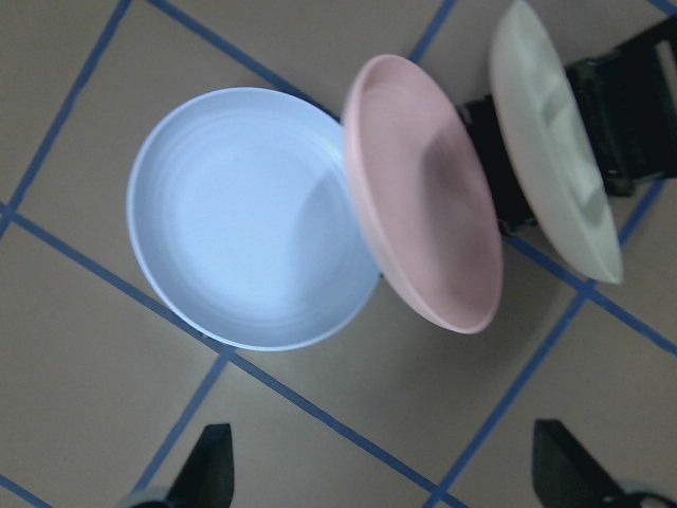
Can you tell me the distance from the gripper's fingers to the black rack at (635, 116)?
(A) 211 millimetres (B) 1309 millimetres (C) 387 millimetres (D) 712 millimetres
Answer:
(C) 387 millimetres
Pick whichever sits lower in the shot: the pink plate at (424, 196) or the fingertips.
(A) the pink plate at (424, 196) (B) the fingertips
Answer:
(B) the fingertips
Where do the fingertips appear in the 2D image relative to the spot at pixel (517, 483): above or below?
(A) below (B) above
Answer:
(B) above
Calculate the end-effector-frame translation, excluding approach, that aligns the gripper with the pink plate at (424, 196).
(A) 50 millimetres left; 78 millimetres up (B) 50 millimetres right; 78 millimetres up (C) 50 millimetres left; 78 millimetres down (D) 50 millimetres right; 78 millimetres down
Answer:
(B) 50 millimetres right; 78 millimetres up
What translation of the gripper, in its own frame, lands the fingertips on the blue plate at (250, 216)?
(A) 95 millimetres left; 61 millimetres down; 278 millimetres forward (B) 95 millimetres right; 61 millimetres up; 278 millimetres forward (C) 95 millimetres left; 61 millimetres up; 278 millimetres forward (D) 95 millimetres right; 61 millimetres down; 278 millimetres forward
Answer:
(C) 95 millimetres left; 61 millimetres up; 278 millimetres forward
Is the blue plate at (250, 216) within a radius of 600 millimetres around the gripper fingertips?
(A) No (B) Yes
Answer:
(B) Yes
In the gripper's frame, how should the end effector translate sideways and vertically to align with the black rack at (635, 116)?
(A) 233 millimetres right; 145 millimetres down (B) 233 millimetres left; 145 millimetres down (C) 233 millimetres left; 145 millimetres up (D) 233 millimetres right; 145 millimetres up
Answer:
(D) 233 millimetres right; 145 millimetres up
